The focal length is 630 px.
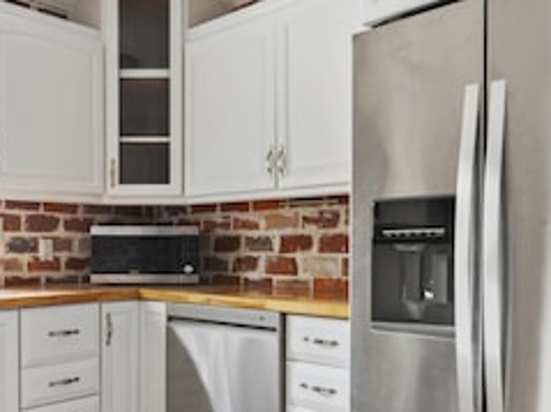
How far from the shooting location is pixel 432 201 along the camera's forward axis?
1.79m

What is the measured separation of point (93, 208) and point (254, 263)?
37.1 inches

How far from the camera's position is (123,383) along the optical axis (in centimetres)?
271

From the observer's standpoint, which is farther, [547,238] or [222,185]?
[222,185]

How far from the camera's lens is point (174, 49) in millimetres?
3055

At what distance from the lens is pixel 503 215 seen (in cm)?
163

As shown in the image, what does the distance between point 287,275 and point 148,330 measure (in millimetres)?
705

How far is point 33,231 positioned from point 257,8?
4.97 ft

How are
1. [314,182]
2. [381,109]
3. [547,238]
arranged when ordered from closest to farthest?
[547,238], [381,109], [314,182]

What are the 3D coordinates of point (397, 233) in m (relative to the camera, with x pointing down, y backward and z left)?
(0.08, -1.85, -0.33)

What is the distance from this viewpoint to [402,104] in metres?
1.83

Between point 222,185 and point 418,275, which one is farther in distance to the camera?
point 222,185

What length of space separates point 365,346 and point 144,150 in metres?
1.64

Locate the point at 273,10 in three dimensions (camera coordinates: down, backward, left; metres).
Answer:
(-0.83, -2.73, 0.03)

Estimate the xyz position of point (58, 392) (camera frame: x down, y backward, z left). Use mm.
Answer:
(773, -2468, 901)

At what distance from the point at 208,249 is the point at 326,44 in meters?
1.29

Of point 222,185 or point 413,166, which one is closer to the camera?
point 413,166

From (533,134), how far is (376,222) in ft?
1.56

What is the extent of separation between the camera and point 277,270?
3.04 metres

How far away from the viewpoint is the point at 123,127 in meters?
3.05

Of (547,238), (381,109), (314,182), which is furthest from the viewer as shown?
(314,182)

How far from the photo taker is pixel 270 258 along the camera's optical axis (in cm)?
307

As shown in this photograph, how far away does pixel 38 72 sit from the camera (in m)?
2.77
